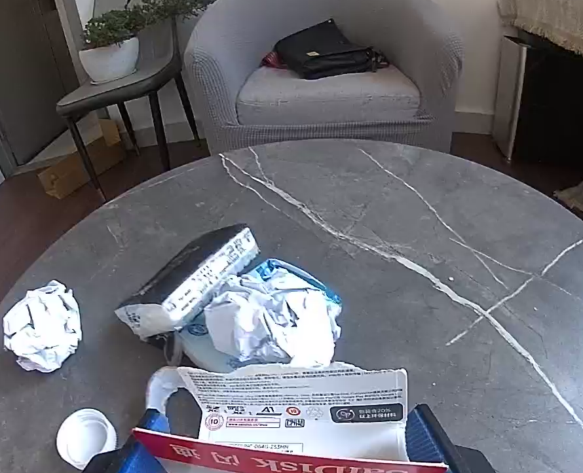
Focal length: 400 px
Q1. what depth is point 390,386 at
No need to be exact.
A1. 11 cm

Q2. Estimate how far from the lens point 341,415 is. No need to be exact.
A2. 12 cm

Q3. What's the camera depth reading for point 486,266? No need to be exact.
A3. 23 cm

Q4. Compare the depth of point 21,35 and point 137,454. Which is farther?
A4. point 21,35

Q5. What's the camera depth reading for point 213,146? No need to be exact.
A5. 110 cm

